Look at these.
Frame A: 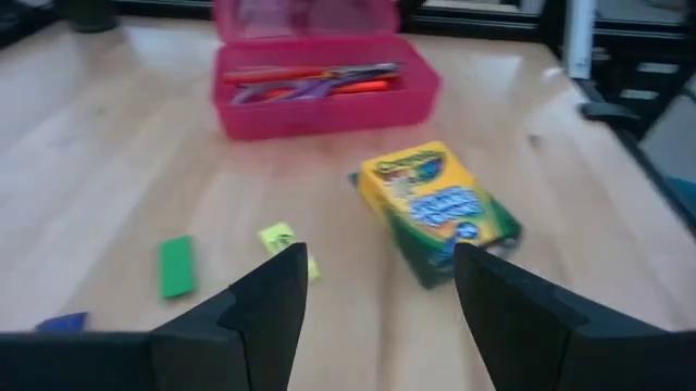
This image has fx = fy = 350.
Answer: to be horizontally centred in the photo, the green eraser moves right.
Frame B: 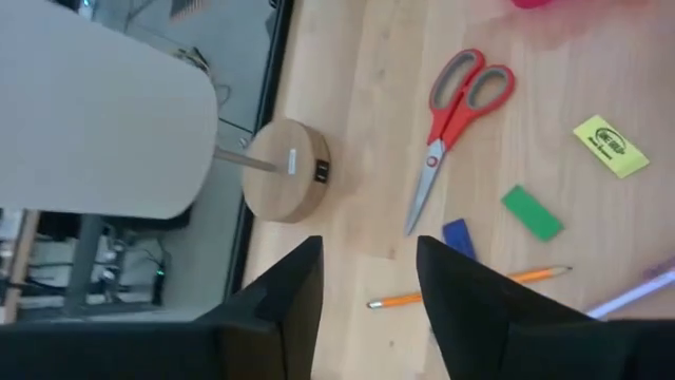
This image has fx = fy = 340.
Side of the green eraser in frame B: right.
